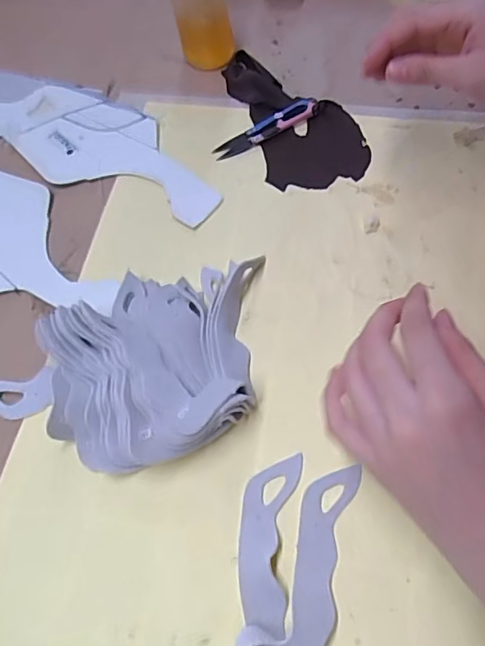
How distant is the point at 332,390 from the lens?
293 millimetres

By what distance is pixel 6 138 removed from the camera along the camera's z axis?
0.468 m

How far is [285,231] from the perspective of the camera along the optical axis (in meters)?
0.404

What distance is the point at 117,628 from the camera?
32.2 cm

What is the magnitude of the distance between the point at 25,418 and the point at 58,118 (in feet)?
0.857

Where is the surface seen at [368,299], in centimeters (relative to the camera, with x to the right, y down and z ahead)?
(9.2, -1.7, 37.5)

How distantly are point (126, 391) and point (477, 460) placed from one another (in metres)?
0.204

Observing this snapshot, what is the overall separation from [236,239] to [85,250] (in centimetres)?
11.9

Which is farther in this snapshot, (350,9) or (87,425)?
(350,9)

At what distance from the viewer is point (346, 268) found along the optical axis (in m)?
0.386

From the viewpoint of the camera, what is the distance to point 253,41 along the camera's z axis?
0.485m

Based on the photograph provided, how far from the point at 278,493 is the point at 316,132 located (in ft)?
0.947

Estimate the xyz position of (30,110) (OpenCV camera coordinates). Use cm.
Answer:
(-18.8, -19.1, 46.9)

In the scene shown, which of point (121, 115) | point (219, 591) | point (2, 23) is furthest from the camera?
point (2, 23)

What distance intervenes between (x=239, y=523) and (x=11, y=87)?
423mm

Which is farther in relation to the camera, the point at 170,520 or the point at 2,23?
the point at 2,23

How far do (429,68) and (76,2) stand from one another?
0.437m

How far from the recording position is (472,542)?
0.232 m

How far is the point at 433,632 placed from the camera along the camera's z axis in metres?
0.296

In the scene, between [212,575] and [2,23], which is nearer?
[212,575]

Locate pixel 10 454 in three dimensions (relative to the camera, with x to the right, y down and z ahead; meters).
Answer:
(-0.145, 0.081, 0.366)

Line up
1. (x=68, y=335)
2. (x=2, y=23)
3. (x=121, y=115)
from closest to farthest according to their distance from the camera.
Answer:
(x=68, y=335) < (x=121, y=115) < (x=2, y=23)

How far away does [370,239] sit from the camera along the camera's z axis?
0.392 metres
